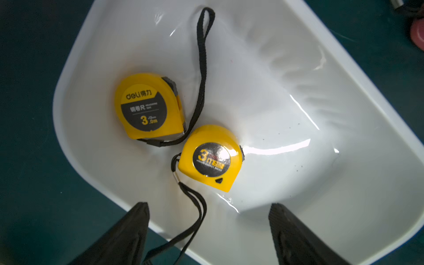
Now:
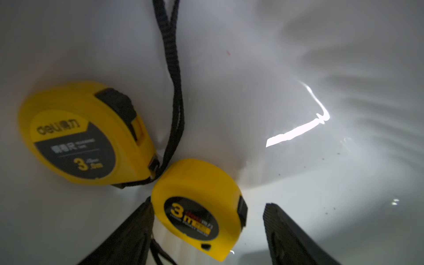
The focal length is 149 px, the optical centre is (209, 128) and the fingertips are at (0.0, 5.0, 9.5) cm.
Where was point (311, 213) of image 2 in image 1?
[287, 171]
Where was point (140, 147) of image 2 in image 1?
[180, 111]
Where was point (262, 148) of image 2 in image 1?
[253, 121]
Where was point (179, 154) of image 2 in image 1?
[200, 123]
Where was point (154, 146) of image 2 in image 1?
[183, 119]
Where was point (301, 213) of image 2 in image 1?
[280, 171]
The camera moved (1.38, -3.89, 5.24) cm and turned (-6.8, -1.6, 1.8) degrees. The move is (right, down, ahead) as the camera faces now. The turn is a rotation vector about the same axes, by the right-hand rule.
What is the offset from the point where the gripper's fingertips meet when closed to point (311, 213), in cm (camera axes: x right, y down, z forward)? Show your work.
In image 1: (287, 171)
Lens distortion: small
Corrected for the turn = (287, 171) rotated by (6.8, 1.6, -1.8) degrees = (291, 150)
Parallax in y = 150 − 213 = -63 px
Pixels from centre = 150 − 128 = 22 px
Depth = (focal length × move down − pixels from centre × move ahead) / parallax = (149 × (-3.89) − 22 × 5.24) / (-63) = (-579.61 − 115.28) / (-63) = -694.89 / (-63) = 11.0 cm
Right of the camera ≈ 7.5 cm
Down from the camera ≈ 5.9 cm
From the fingertips = (right, down, depth) − fingertips = (7.5, 5.9, 11.0) − (0.0, 5.0, 9.5) = (7.5, 0.9, 1.5) cm
Is that point where the fingertips would close? no
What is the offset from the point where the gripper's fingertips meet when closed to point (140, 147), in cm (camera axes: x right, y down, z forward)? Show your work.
In image 1: (180, 111)
Lens distortion: small
Corrected for the turn = (180, 111) rotated by (6.8, 1.6, -1.8) degrees = (183, 94)
Parallax in y = 94 − 147 = -53 px
Pixels from centre = 94 − 128 = -34 px
Depth = (focal length × move down − pixels from centre × move ahead) / parallax = (149 × (-3.89) − (-34) × 5.24) / (-53) = (-579.61 − (-178.16)) / (-53) = -401.45 / (-53) = 7.6 cm
Right of the camera = (x − centre x) × depth / focal length = (140 − 209) × 7.6 / 149 = -3.5 cm
Down from the camera = (y − centre y) × depth / focal length = (147 − 128) × 7.6 / 149 = 1.0 cm
From the fingertips = (right, down, depth) − fingertips = (-3.5, 1.0, 7.6) − (0.0, 5.0, 9.5) = (-3.5, -4.0, -1.9) cm
Is that point where the fingertips would close? no
